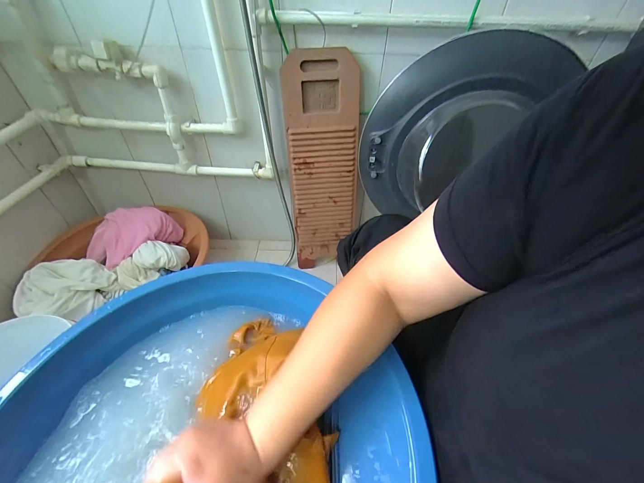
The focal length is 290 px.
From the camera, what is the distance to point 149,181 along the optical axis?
3.176 ft

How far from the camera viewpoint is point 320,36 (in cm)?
66.2

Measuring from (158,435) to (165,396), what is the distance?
48 mm

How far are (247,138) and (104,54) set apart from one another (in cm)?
36.6

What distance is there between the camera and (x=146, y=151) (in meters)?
0.927

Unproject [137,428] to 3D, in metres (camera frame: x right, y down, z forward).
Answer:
(-0.231, 0.235, 0.359)

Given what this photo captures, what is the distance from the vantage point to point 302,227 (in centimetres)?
90.9

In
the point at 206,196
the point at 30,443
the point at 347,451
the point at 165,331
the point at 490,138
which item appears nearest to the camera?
the point at 347,451

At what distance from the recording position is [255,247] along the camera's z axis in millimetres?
1114

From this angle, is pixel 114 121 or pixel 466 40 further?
pixel 114 121

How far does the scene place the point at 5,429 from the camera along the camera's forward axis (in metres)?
0.330

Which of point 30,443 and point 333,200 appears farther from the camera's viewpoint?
point 333,200

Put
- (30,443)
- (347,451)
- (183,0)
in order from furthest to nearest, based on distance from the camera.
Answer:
(183,0), (30,443), (347,451)

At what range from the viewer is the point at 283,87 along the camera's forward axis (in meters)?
0.731

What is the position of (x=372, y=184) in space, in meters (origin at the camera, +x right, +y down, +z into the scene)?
(0.124, -0.139, 0.698)

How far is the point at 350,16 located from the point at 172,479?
79.3 centimetres

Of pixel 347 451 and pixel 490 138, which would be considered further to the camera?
pixel 490 138

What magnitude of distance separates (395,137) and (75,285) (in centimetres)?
85.5

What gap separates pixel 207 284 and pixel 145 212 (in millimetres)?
577

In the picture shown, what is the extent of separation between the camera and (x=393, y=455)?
29.1cm

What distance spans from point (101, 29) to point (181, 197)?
47.5 centimetres

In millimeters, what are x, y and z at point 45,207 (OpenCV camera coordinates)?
(-895, -109, 927)

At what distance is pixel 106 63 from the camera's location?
692 millimetres
